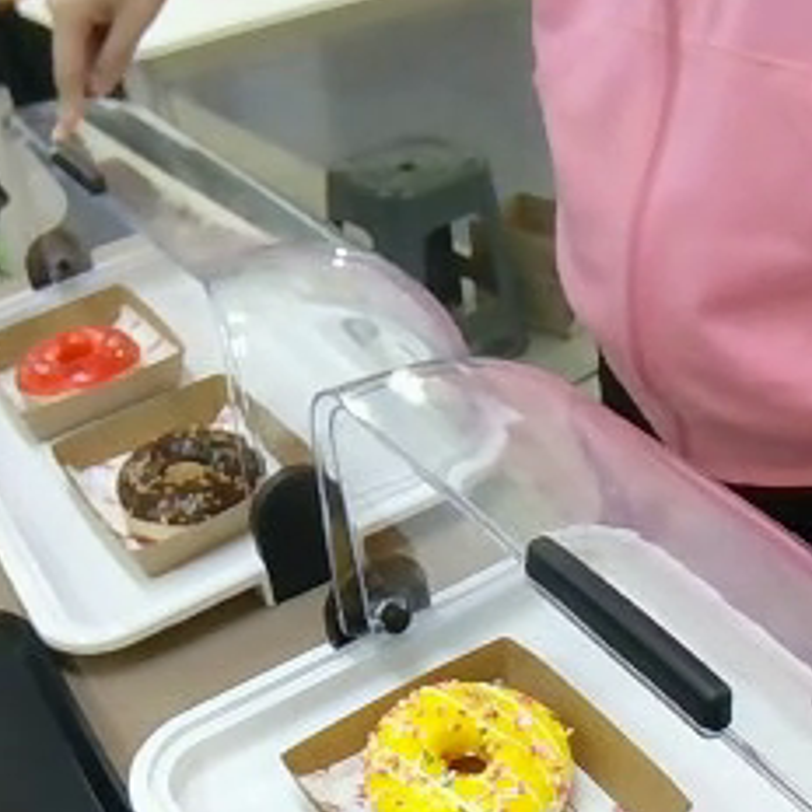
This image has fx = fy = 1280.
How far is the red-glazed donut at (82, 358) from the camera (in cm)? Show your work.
Physical size: about 8.5 cm
Edges: (18, 374), (137, 344)
Size in the image = sqrt((137 - 18)^2 + (374 - 344)^2) = 123 px
Distance = focal length * physical size / size in the image = 1280 * 8.5 / 123 = 88.5 cm
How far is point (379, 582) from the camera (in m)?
0.621
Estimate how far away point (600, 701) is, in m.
0.604
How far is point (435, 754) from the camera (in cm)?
55.2
